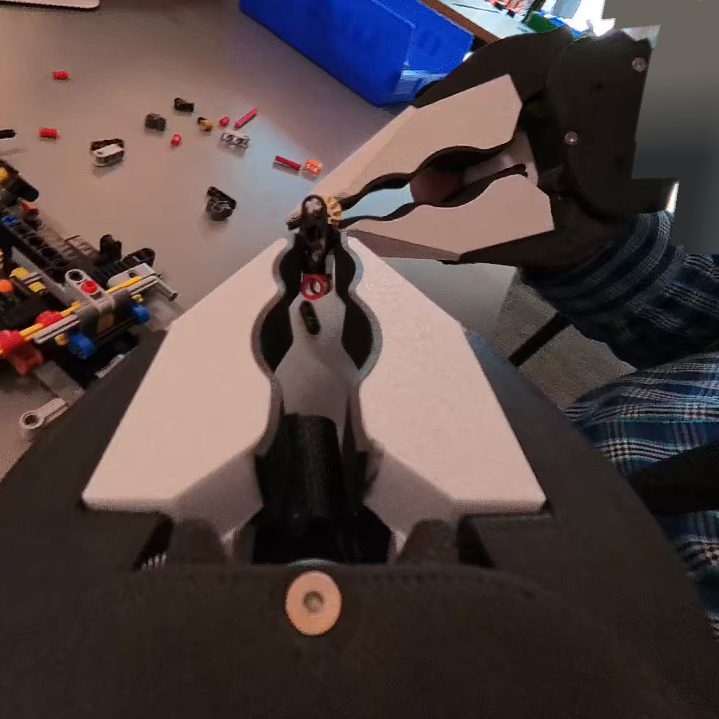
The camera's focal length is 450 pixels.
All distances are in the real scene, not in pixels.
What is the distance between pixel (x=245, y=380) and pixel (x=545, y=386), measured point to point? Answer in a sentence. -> Taking depth into account, pixel (x=245, y=380) and pixel (x=545, y=386) are 1774 mm apart.
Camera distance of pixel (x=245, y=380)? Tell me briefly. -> The camera is separated from pixel (x=245, y=380) by 82 mm.
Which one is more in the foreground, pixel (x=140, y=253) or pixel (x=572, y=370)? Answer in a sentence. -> Of pixel (x=140, y=253) and pixel (x=572, y=370), nearest the camera position is pixel (x=140, y=253).
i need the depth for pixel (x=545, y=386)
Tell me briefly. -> The image puts pixel (x=545, y=386) at a depth of 1722 mm.
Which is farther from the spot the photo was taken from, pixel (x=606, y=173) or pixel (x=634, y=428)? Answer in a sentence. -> In this photo, of pixel (x=606, y=173) and pixel (x=634, y=428), the more distant one is pixel (x=634, y=428).
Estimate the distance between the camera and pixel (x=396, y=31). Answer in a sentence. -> The estimated depth of pixel (x=396, y=31) from the camera is 485 mm.
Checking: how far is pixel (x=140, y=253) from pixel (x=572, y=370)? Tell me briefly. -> Pixel (x=140, y=253) and pixel (x=572, y=370) are 1902 mm apart.
